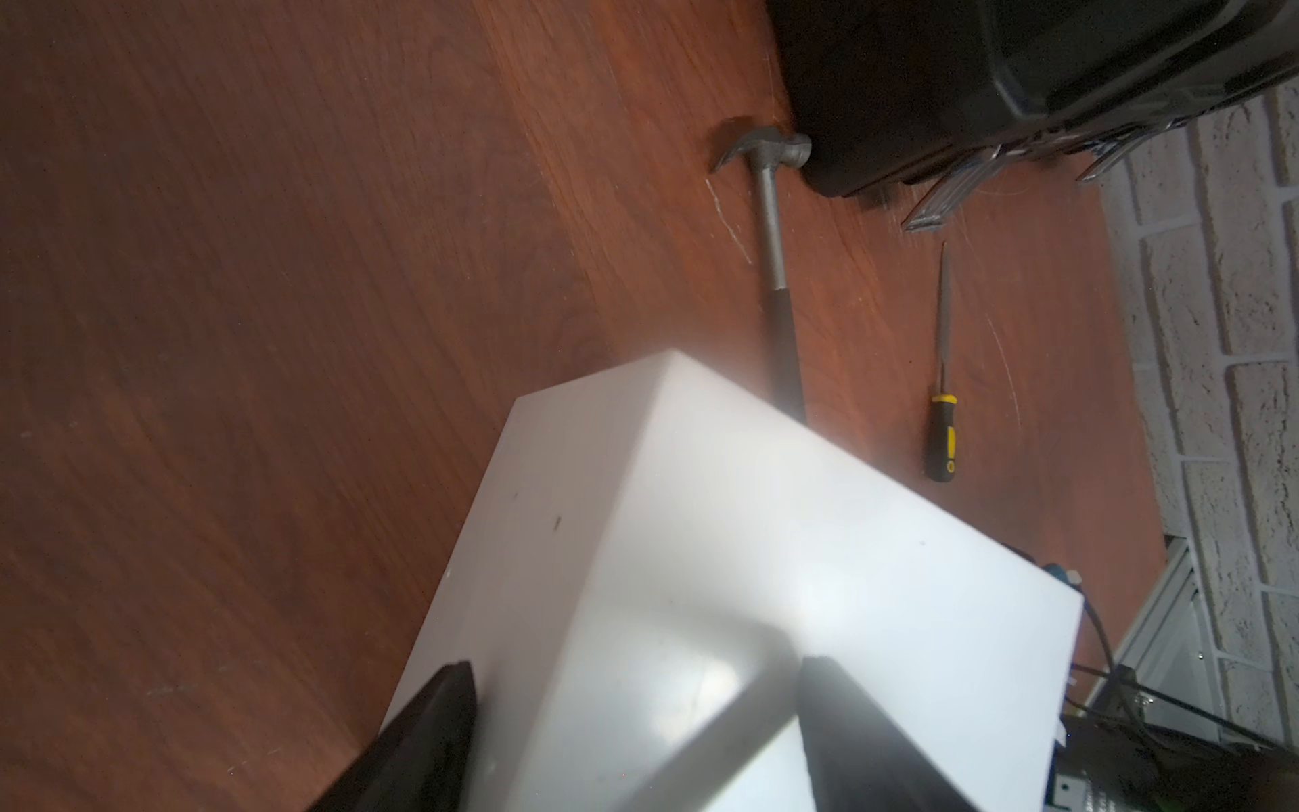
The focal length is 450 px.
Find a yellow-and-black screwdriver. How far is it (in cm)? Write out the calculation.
Pixel: (940, 444)
Opposite edges: (939, 482), (945, 244)
Size in pixels = √((945 - 939)² + (482 - 244)²) = 238 px
Actual size ≈ 16.8 cm
Depth = focal length × actual size / size in pixels = 450 × 16.8 / 238 = 31.8 cm
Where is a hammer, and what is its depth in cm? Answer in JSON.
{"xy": [768, 150], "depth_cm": 25.8}
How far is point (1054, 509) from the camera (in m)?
0.417
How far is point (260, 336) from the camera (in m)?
0.169
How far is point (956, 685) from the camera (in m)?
0.114
